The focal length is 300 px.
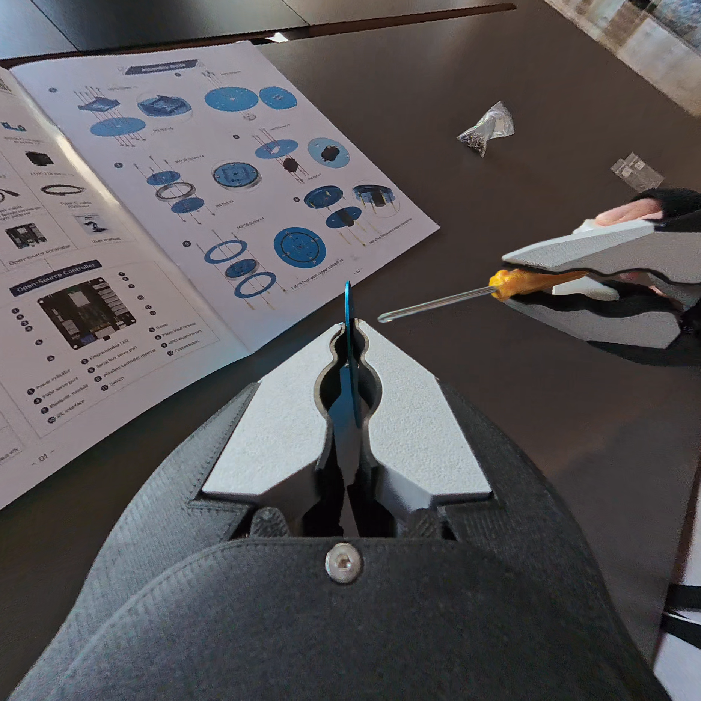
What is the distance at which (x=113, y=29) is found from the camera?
0.905 ft

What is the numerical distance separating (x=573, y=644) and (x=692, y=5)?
895.2cm

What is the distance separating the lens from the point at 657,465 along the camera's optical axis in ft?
0.789

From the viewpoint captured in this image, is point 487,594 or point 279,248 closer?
point 487,594

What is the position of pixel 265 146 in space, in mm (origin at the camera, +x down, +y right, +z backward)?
(-178, -74, -268)

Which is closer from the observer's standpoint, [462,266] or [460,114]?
[462,266]

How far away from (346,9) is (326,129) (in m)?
0.263

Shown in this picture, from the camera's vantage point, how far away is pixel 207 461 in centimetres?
7.2

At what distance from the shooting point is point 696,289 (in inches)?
6.61

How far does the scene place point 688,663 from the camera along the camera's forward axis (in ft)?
0.546

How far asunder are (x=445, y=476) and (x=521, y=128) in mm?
518

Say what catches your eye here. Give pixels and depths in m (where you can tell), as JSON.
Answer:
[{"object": "dark table", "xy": [500, 382], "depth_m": 0.234}, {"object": "thin blue round plate", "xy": [348, 303], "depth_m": 0.138}, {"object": "flat clear packet", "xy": [636, 172]}, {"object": "screwdriver", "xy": [441, 302], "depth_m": 0.206}, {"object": "open assembly manual", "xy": [168, 225], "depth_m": 0.211}]

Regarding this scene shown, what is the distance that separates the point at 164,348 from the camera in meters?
0.168

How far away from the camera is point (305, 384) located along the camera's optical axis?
0.095 metres

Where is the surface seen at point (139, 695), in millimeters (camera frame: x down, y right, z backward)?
(43, -26, -38)

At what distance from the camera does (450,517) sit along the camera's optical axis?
0.196 feet

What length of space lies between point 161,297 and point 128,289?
1.6cm

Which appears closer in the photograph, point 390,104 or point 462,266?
point 462,266
